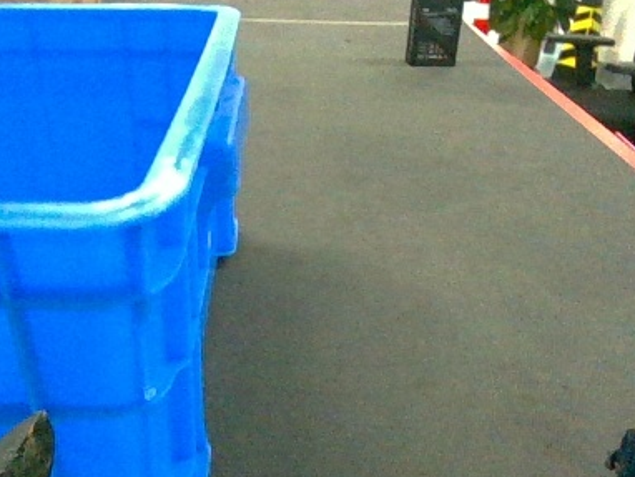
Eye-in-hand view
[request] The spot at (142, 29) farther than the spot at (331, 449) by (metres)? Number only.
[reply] 0.121
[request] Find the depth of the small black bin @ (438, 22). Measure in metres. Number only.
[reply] 1.066
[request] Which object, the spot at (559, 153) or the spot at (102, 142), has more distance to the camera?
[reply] spot at (559, 153)
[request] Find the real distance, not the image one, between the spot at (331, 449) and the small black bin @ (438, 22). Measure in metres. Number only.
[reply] 0.871
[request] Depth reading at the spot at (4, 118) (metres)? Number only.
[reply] 0.476
